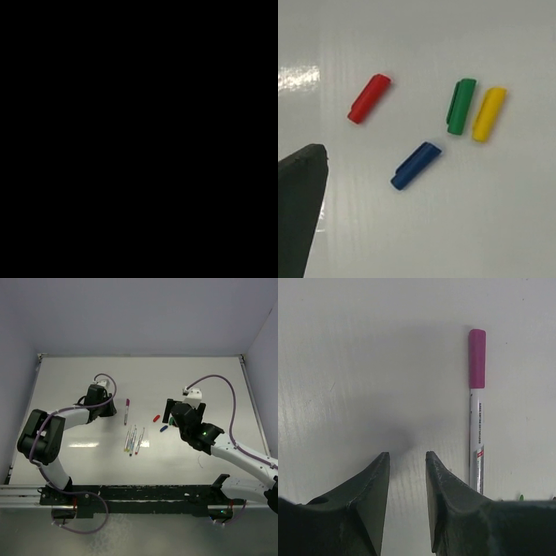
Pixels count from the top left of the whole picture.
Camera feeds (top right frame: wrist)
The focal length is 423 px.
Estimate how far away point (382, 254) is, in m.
0.298
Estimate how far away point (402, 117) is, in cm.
31.5
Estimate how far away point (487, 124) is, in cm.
29.9
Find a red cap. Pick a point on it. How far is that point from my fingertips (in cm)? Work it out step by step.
Where the fingertips would meet: at (450, 153), depth ≈ 15.0 cm
Red cap: at (368, 98), depth ≈ 31.2 cm
Ahead = object depth - fingertip depth = 31.2 - 15.0 = 16.2 cm
Right of the fingertips ≈ -6.2 cm
Down from the fingertips ≈ -2.4 cm
Total distance = √(ahead² + right² + down²) = √(16.2² + (-6.2)² + (-2.4)²) = 17.5 cm
